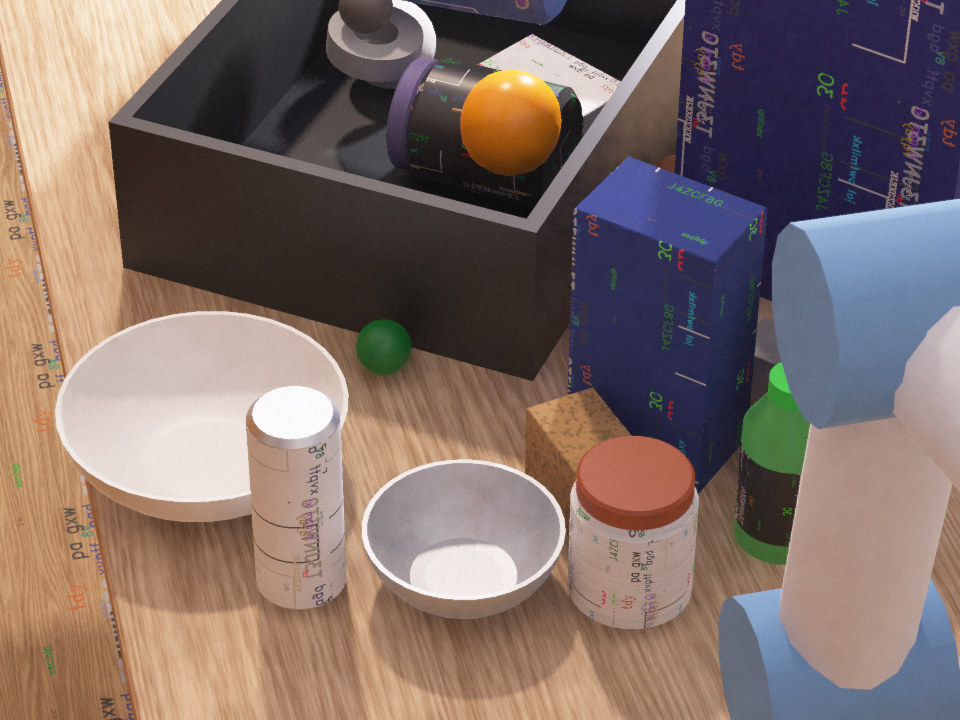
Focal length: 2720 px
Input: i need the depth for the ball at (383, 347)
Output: 5.7 ft
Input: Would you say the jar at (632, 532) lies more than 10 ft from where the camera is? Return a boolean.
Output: false
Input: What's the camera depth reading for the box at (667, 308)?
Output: 5.2 ft
